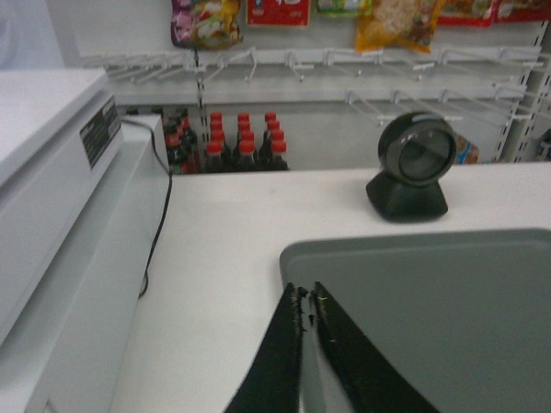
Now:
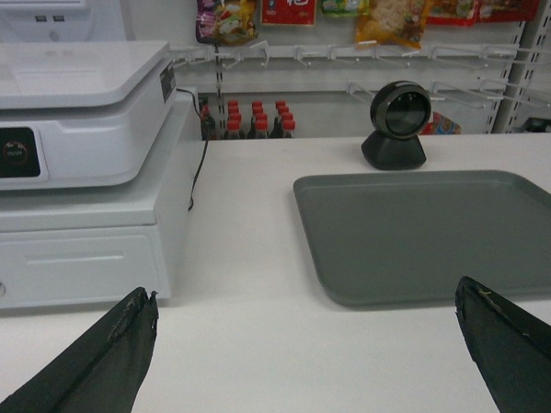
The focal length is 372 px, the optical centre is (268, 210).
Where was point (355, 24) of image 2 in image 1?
[355, 25]
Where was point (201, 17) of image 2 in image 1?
[177, 18]
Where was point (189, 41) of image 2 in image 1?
[164, 46]
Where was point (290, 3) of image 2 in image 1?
[279, 1]
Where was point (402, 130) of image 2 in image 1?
[418, 173]
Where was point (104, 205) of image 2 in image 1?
out of view
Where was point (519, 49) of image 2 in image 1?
[540, 54]
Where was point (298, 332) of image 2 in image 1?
out of view
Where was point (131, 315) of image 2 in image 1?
on the gripper
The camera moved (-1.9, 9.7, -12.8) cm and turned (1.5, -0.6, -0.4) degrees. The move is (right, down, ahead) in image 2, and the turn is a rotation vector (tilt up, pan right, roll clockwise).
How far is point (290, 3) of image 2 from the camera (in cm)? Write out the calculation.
Same point in image 1: (279, 1)
Lens distortion: small
Corrected for the turn = (279, 1) rotated by (-1.5, 0.6, 0.4) degrees = (284, 14)
Parallax in y = 14 − 3 = 11 px
Pixels from centre = 14 − 210 = -196 px
Depth = (focal length × move down − pixels from centre × move ahead) ÷ parallax = (372 × 9.7 − (-196) × (-12.8)) ÷ 11 = (3608.4 − 2508.8) ÷ 11 = 1099.6 ÷ 11 = 100.0 cm
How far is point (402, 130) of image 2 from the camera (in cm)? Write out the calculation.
Same point in image 1: (418, 173)
Lens distortion: small
Corrected for the turn = (418, 173) rotated by (-1.5, 0.6, 0.4) degrees = (422, 184)
Parallax in y = 184 − 130 = 54 px
Pixels from centre = 184 − 210 = -26 px
Depth = (focal length × move down − pixels from centre × move ahead) ÷ parallax = (372 × 9.7 − (-26) × (-12.8)) ÷ 54 = (3608.4 − 332.8) ÷ 54 = 3275.6 ÷ 54 = 60.7 cm
